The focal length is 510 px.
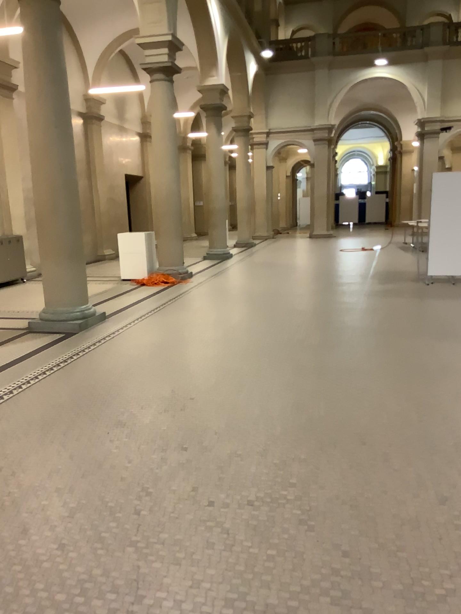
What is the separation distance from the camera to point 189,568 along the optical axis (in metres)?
2.14

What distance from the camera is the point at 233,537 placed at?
91.6 inches

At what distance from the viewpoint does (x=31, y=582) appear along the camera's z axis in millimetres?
2088

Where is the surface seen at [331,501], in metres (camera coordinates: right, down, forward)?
(0.51, 1.02, 2.56)

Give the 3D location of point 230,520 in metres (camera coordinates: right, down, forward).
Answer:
(0.00, 1.06, 2.44)

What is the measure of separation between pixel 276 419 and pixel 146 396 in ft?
3.76

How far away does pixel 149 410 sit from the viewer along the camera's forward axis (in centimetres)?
383

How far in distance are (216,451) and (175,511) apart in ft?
2.13

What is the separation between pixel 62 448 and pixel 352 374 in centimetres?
246

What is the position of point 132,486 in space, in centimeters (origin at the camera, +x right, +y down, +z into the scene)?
(-53, 102, 277)

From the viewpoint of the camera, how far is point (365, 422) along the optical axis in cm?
346

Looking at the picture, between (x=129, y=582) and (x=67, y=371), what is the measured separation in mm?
2947

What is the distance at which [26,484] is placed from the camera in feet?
9.27

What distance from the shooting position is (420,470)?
2.83 m

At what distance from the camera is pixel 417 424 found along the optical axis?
3398 millimetres

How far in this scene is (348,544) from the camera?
2.24 meters
